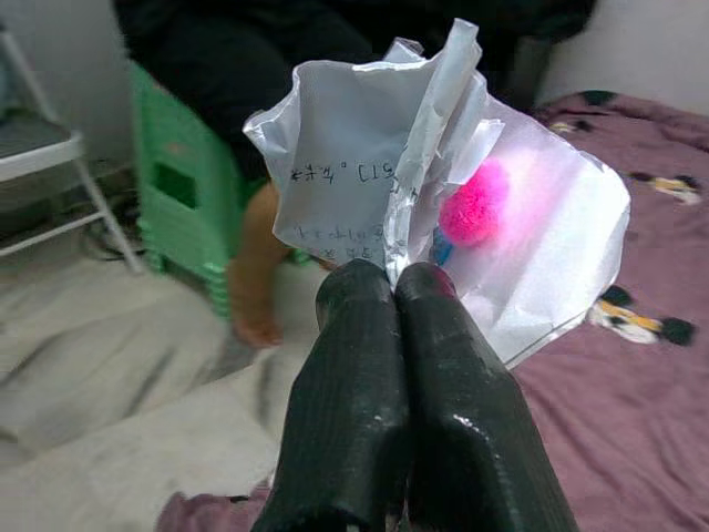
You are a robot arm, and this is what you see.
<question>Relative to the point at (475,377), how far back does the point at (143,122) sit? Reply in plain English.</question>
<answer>It's 842mm deeper.</answer>
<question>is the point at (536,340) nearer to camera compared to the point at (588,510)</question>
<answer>Yes.</answer>
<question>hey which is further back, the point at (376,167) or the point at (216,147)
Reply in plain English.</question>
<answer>My answer is the point at (216,147).</answer>
